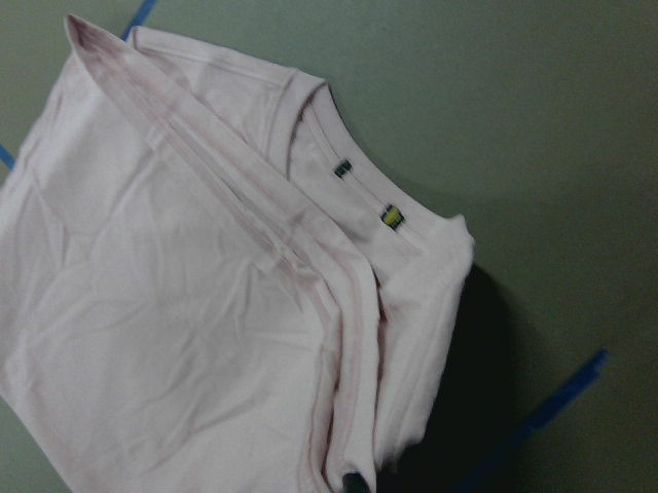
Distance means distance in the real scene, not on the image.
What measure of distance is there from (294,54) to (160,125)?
0.116 m

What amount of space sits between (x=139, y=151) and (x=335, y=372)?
0.732 ft

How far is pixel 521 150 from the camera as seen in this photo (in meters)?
0.292

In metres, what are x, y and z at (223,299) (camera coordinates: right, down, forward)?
(-0.079, 0.041, 0.353)

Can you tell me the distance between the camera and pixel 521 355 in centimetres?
29.7

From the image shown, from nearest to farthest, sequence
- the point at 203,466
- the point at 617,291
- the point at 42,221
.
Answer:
the point at 617,291
the point at 203,466
the point at 42,221

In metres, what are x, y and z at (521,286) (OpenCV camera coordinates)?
(0.119, 0.026, 0.296)

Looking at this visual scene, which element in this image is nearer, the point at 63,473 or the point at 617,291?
the point at 617,291

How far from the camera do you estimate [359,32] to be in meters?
0.316

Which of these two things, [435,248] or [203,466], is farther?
[203,466]

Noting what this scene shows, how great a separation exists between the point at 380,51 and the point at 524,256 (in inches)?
6.35

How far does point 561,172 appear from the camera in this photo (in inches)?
11.28

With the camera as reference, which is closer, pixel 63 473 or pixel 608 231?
pixel 608 231

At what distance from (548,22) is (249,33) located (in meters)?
0.196

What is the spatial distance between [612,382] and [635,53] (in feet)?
0.634

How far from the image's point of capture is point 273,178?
337mm

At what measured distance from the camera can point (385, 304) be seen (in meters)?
0.312

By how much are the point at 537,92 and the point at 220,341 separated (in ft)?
0.897

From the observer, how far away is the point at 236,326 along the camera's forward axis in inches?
13.83

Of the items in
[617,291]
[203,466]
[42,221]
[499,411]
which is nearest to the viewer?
[617,291]

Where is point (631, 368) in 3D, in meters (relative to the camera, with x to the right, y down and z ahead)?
(0.178, 0.073, 0.280)

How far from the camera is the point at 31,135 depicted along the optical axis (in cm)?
39.7

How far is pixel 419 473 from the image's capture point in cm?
31.9
